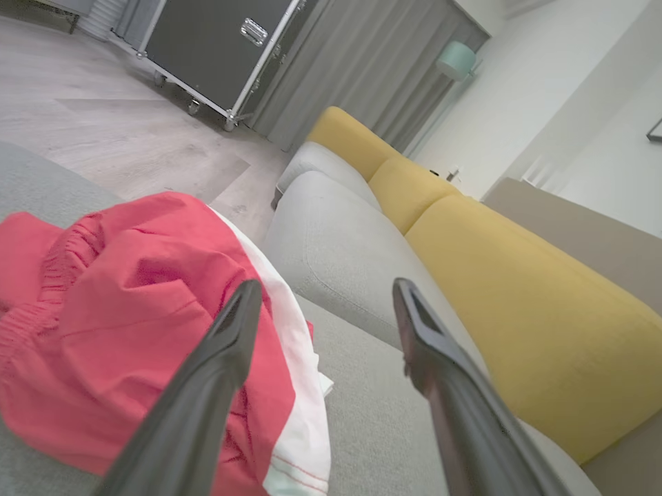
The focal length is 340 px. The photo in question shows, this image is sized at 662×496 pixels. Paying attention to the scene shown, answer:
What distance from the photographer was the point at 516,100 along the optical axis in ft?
7.056

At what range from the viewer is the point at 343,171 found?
208.0 cm

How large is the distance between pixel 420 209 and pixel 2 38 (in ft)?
6.850

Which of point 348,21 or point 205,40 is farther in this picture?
point 348,21

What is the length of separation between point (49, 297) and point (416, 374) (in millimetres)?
201

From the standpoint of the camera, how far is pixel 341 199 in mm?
1226

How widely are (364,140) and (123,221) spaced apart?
8.731 ft

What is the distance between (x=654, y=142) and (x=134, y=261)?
206.1 centimetres

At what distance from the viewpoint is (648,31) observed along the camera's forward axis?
1.608 metres

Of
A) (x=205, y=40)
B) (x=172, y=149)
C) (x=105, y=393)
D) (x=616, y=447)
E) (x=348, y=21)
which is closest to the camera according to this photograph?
(x=105, y=393)

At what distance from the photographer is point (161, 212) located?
0.211 metres

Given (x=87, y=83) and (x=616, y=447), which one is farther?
(x=87, y=83)

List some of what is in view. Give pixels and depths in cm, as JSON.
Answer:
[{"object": "yellow back cushion", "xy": [503, 289], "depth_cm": 97.0}]

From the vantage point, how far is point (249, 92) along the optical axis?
236.6 centimetres

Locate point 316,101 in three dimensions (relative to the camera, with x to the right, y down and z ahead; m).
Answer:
(-0.146, -1.431, 3.351)

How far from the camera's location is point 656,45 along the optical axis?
1.632m

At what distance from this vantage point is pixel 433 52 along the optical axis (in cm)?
327.9

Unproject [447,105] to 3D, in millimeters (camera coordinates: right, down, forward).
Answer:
(1099, -1346, 3238)
